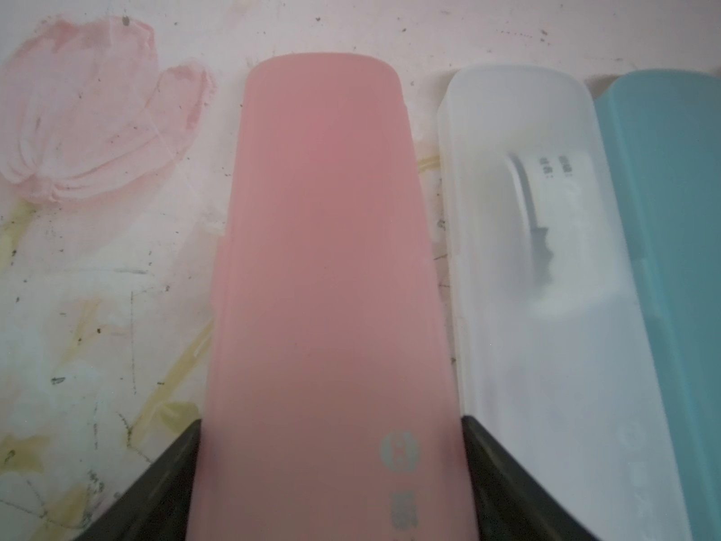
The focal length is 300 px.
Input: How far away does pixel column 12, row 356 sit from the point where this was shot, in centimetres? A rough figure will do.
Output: About 12cm.
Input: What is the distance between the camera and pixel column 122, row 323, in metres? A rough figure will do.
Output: Close to 0.13m.
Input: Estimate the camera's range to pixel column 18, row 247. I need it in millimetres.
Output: 125mm.
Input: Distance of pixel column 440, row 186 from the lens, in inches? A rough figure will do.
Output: That's 6in.
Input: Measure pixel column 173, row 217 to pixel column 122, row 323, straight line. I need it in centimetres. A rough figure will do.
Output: Around 5cm.
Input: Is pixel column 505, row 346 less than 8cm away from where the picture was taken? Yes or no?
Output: No.
